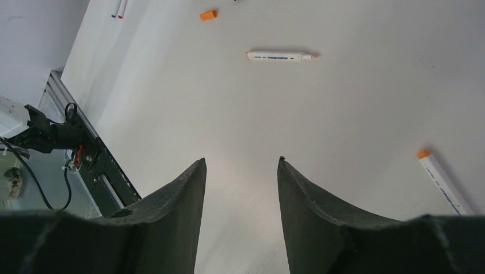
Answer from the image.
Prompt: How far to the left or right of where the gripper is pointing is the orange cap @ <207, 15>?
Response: I'd say 62 millimeters left.

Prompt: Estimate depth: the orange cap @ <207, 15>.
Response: 432 millimeters or so.

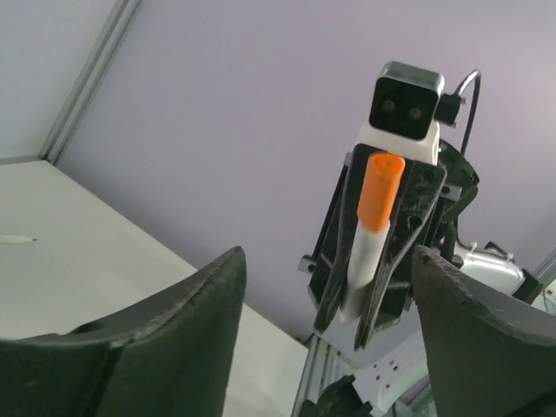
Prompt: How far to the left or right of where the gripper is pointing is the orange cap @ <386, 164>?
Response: I'd say 20 millimeters right.

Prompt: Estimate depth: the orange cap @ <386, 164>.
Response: 126 millimeters or so.

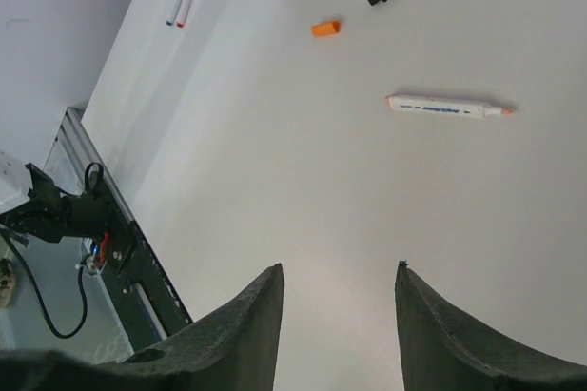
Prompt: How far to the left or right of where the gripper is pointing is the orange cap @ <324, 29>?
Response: I'd say 17 millimeters left.

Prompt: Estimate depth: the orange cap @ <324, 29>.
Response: 421 millimeters or so.

